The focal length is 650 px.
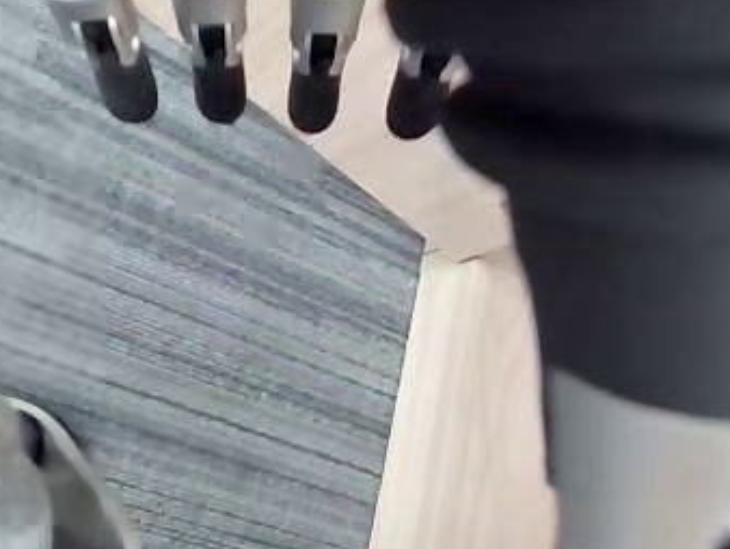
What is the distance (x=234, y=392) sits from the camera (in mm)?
475

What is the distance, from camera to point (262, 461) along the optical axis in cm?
47.9

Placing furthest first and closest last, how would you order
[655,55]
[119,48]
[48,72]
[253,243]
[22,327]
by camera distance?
1. [253,243]
2. [48,72]
3. [22,327]
4. [119,48]
5. [655,55]

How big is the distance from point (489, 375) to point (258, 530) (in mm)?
207

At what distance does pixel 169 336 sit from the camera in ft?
1.489

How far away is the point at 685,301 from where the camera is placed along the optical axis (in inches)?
2.13

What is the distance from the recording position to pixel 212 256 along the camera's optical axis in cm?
48.4

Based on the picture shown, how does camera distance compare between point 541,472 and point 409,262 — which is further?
point 409,262

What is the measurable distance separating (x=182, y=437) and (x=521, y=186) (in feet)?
1.418

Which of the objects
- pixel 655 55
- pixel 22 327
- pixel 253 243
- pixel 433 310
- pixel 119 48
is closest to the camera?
pixel 655 55

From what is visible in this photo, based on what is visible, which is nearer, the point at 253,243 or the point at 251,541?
the point at 251,541

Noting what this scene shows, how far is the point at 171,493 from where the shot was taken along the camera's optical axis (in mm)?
438

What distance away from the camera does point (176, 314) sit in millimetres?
459

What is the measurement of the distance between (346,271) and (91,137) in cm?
23.1

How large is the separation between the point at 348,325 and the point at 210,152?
18.0cm

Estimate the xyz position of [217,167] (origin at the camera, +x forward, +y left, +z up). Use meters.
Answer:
(0.499, 0.116, 0.085)

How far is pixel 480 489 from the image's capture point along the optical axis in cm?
50.3

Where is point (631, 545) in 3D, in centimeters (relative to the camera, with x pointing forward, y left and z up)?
(6.7, -2.4, -2.5)

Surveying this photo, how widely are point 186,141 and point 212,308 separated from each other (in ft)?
0.430

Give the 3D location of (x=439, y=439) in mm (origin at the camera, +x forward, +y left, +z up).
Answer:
(511, -53, -121)

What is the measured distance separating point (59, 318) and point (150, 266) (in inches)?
2.86

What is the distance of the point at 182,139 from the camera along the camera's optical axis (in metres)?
0.485

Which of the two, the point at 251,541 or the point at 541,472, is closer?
the point at 251,541
